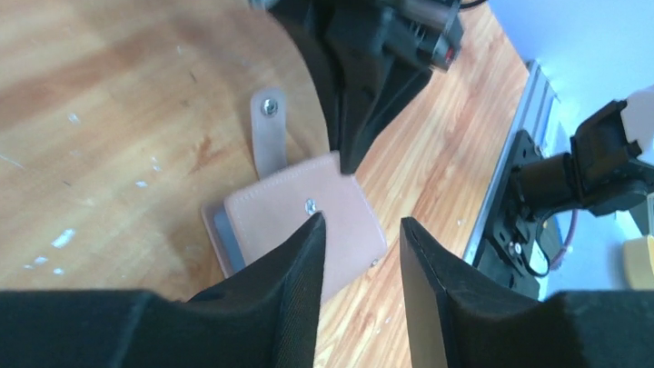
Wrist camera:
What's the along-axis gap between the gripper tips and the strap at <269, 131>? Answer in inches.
3.5 in.
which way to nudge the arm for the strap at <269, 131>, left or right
Left.
